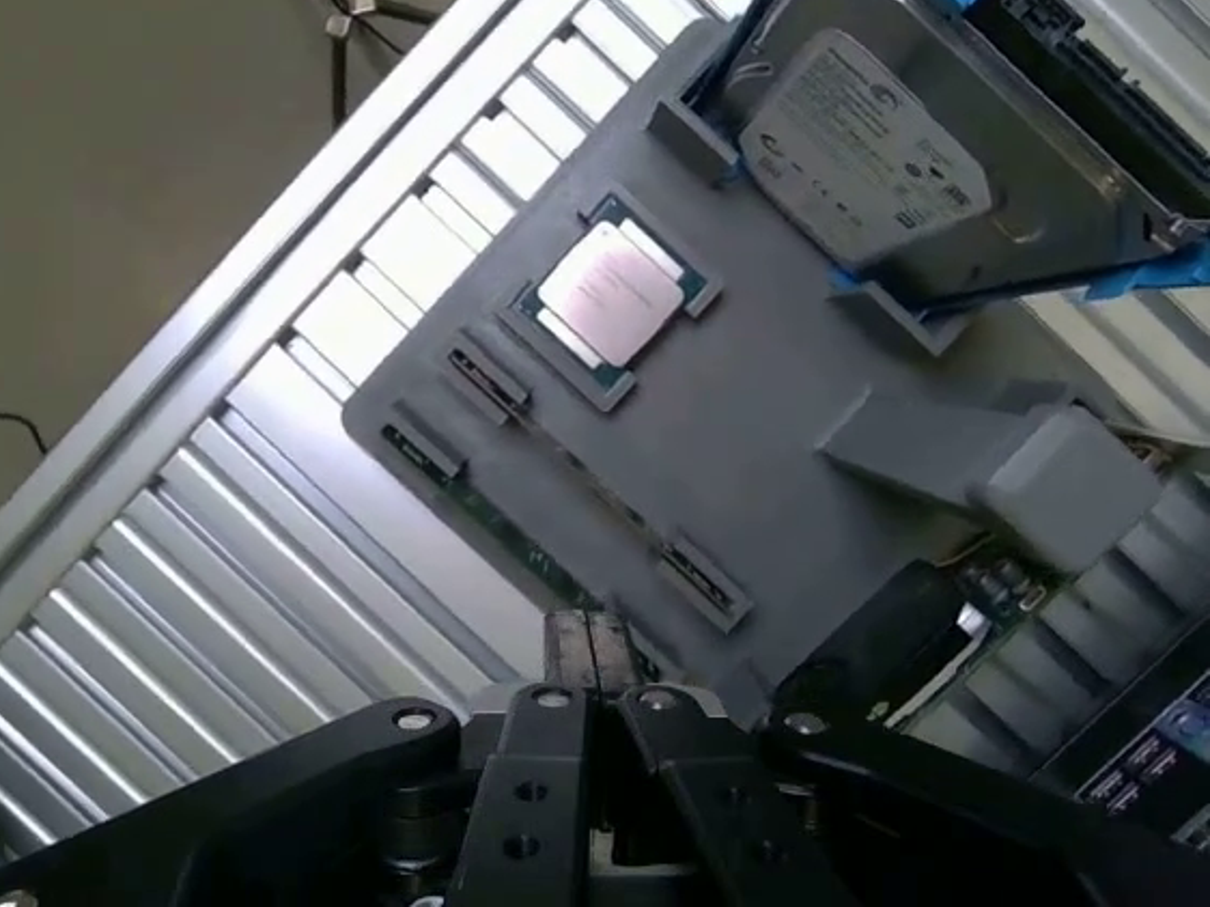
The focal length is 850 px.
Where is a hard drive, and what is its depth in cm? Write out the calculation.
Location: (888, 121)
Opposite edges: (760, 28), (1097, 272)
Span in pixels = √((1097 − 760)² + (272 − 28)²) = 416 px
True span ≈ 10.1 cm
Depth = focal length × true span ÷ span in pixels = 850 × 10.1 ÷ 416 = 20.6 cm
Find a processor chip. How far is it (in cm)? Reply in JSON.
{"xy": [608, 294], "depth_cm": 30.7}
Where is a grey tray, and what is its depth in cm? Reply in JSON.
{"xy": [802, 369], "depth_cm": 31.9}
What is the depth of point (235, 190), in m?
1.129
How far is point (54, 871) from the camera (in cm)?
7.3
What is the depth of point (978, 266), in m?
0.235
